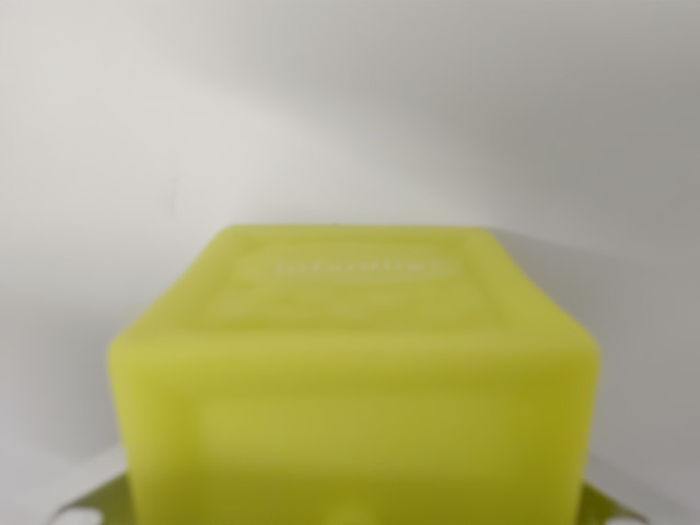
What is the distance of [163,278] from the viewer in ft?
0.378

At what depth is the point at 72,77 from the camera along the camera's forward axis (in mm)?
104

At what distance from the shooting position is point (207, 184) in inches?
4.31

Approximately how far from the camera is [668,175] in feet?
0.354

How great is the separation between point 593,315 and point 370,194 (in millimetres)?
53

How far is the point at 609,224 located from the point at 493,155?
0.090 feet

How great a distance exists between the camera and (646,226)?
111 millimetres

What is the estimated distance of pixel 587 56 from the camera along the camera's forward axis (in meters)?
0.102

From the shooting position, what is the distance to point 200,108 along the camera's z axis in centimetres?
10.5

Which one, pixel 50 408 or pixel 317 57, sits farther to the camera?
pixel 50 408

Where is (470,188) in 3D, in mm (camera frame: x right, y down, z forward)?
(22, -15, 109)

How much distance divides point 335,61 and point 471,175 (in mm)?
34

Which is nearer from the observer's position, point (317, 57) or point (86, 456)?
point (317, 57)

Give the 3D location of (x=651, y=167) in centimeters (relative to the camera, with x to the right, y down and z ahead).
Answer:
(5.6, -1.9, 10.8)

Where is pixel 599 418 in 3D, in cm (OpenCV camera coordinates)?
(5.3, 3.4, 12.3)

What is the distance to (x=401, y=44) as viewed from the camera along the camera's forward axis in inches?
4.01

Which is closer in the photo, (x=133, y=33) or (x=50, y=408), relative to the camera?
(x=133, y=33)

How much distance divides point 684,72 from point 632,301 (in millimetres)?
45

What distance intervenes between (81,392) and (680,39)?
0.140 metres

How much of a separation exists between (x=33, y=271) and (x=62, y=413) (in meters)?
0.033

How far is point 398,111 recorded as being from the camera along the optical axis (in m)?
0.105
